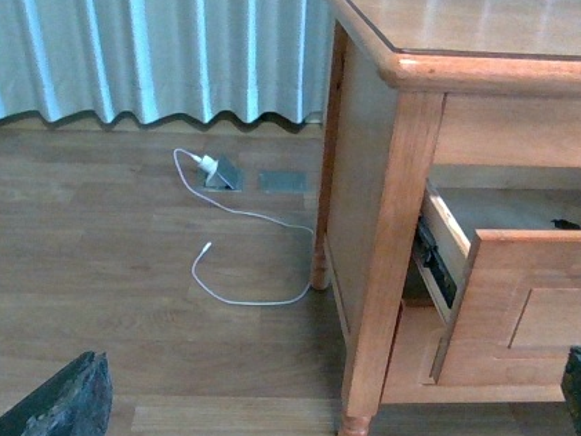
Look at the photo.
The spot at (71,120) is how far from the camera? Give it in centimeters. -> 163.0 centimeters.
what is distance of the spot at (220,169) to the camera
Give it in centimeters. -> 135.6 centimeters.
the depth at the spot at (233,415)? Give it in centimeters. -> 74.2 centimeters.
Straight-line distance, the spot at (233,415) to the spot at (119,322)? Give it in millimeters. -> 279 millimeters.
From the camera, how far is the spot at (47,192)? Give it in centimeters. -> 127.2 centimeters.
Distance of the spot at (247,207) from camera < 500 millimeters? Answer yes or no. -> No.
